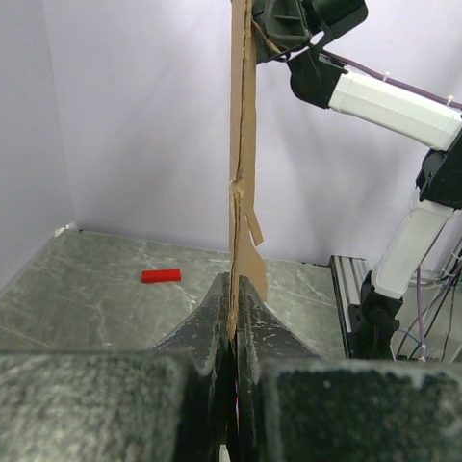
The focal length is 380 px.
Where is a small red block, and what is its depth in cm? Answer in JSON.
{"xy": [152, 276], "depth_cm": 85.2}
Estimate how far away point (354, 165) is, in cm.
87.3
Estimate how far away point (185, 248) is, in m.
0.97
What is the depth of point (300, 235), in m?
0.99
